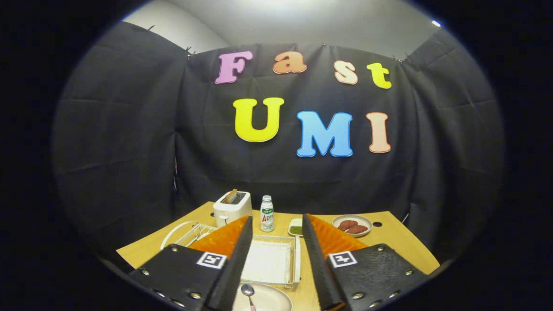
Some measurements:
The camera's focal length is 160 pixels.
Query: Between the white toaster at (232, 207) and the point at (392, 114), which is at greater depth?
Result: the point at (392, 114)
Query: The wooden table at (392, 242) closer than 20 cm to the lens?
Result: no
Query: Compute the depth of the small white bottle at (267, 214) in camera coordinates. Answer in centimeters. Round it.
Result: 56 cm
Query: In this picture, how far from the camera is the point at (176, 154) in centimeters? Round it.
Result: 93 cm
